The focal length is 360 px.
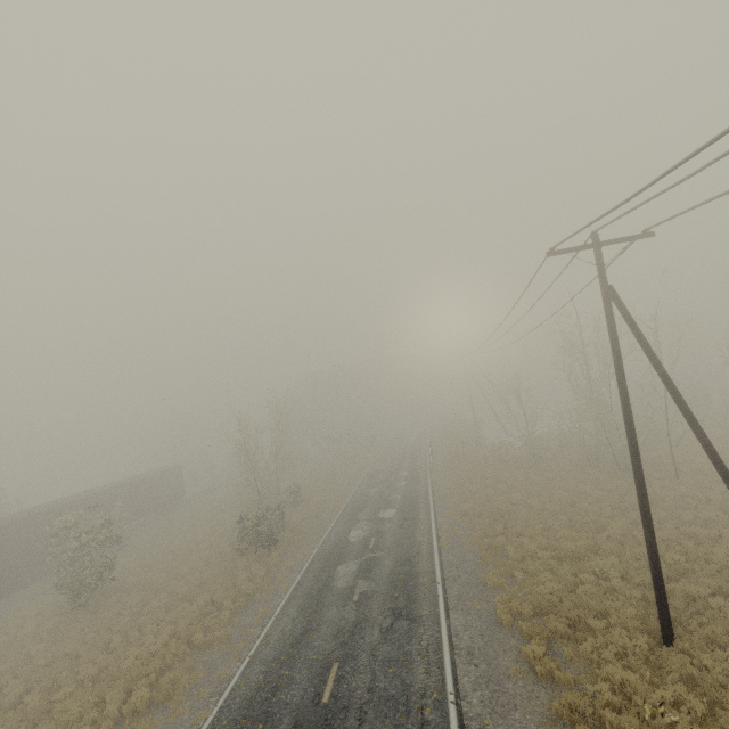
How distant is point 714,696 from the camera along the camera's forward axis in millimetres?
8469

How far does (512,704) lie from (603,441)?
71.3 ft

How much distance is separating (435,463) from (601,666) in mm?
29699

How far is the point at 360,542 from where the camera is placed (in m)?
21.7

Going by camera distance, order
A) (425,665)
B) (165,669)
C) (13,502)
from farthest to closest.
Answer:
(13,502)
(165,669)
(425,665)

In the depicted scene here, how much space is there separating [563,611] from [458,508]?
41.9 feet

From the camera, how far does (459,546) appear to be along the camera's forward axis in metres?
19.3

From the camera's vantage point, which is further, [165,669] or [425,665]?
[165,669]

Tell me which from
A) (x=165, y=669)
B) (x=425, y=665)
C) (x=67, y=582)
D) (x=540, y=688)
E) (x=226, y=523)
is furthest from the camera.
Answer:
(x=226, y=523)

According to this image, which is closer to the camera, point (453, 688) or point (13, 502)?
point (453, 688)

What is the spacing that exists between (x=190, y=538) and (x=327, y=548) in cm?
1462

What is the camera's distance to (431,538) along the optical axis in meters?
20.6

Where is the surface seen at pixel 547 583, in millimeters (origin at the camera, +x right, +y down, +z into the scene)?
(6979, 8370, 13914)

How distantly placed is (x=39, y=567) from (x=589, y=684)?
34.0m

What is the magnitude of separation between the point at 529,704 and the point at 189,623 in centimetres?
1476

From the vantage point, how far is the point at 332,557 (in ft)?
67.5

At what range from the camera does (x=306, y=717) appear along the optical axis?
1020 centimetres

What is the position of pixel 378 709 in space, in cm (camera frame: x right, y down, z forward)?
(39, 946, 1001)

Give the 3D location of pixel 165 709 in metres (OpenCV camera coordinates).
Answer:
(-6.53, 11.32, 11.98)

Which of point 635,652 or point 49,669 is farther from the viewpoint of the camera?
point 49,669

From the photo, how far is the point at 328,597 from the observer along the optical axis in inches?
642
